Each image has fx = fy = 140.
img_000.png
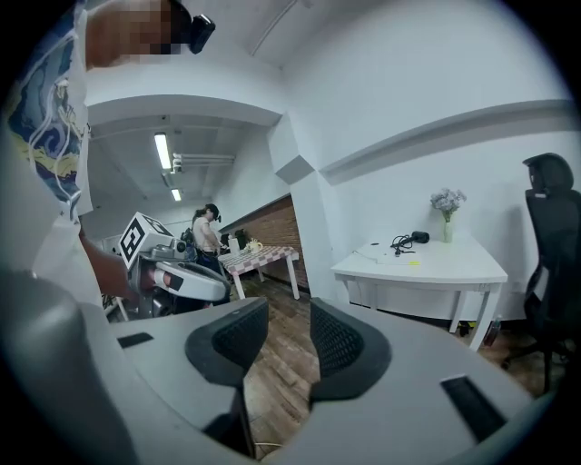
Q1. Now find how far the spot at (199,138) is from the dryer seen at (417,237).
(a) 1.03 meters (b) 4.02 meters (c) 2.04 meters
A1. b

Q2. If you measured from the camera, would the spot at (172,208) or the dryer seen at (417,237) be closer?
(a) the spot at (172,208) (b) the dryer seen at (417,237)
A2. b

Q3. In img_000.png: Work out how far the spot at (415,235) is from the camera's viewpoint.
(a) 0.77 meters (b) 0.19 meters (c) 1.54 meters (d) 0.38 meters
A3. a

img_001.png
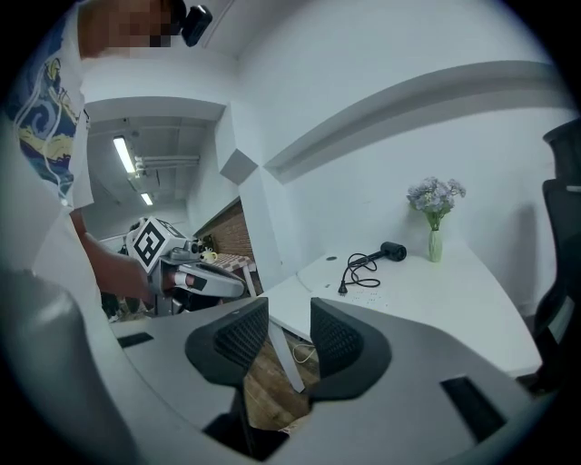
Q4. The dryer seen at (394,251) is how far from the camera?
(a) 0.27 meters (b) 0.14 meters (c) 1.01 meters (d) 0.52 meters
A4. d

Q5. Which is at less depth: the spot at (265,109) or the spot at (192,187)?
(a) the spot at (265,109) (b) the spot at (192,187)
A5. a

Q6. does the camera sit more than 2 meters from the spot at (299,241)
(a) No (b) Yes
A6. a

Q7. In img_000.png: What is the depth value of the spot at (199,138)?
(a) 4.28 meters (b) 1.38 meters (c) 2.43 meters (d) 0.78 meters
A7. c

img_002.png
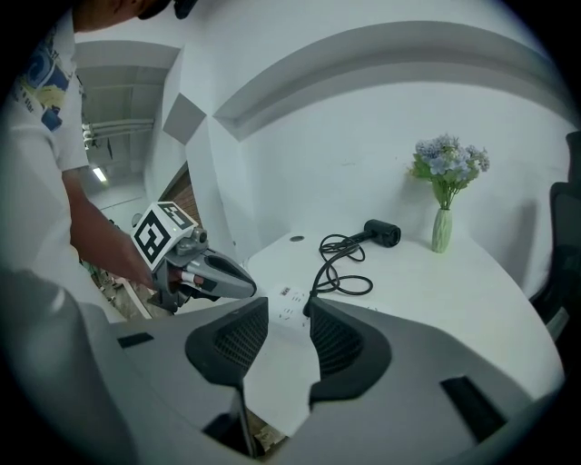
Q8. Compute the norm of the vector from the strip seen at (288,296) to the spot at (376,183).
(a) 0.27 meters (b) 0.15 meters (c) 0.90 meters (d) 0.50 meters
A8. d

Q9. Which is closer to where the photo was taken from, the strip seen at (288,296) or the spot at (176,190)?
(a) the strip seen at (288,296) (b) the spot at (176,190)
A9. a

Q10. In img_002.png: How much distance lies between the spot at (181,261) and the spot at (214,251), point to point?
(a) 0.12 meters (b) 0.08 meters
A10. b

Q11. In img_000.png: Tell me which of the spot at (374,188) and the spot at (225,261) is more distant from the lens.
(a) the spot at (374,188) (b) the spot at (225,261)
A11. b

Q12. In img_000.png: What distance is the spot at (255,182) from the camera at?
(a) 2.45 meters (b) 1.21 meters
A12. a

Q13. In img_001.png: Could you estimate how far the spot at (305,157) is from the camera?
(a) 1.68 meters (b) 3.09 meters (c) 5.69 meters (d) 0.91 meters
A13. d

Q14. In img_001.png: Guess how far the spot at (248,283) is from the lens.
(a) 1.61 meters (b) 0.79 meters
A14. a

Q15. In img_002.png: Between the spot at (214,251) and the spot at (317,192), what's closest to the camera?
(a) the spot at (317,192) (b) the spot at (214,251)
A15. b

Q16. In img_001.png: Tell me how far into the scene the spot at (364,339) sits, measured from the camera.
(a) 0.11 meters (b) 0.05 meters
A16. b

